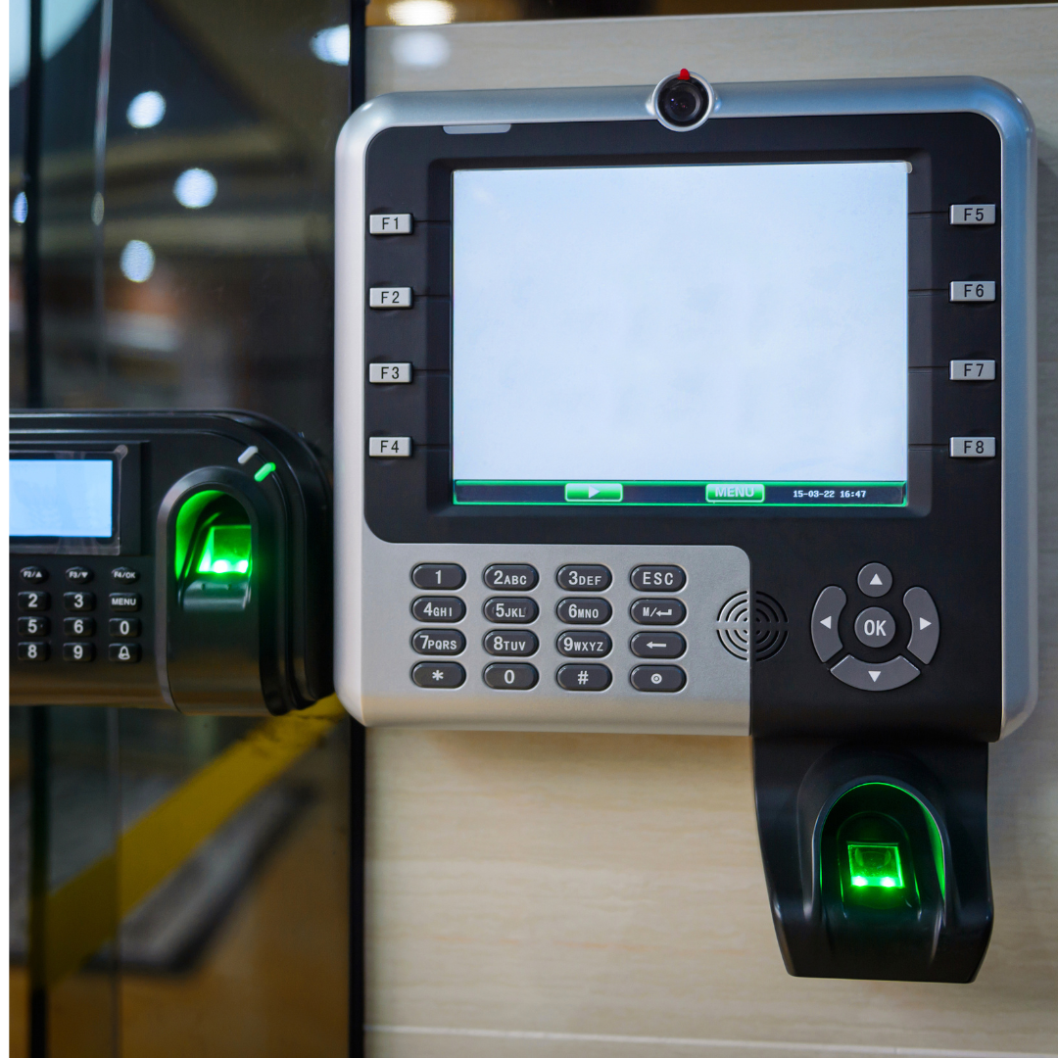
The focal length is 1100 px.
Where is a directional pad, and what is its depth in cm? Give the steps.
Pixel: (875, 632)
Endpoints: (811, 624), (939, 639)
Size in the image = √((939 - 811)² + (639 - 624)²) = 129 px
Physical size ≈ 4.5 cm
Depth = focal length · physical size / size in the image = 1100 · 4.5 / 129 = 38.4 cm
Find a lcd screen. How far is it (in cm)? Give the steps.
Pixel: (680, 333)
Endpoints: (455, 340), (906, 330)
Size in the image = √((906 - 455)² + (340 - 330)²) = 451 px
Physical size ≈ 16.3 cm
Depth = focal length · physical size / size in the image = 1100 · 16.3 / 451 = 39.8 cm
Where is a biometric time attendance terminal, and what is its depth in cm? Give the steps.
Pixel: (710, 457)
Endpoints: (513, 95), (977, 965)
Size in the image = √((977 - 513)² + (965 - 95)²) = 986 px
Physical size ≈ 35.3 cm
Depth = focal length · physical size / size in the image = 1100 · 35.3 / 986 = 39.4 cm
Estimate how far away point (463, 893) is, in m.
0.46
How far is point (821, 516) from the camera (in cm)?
39.1
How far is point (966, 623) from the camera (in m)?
0.39
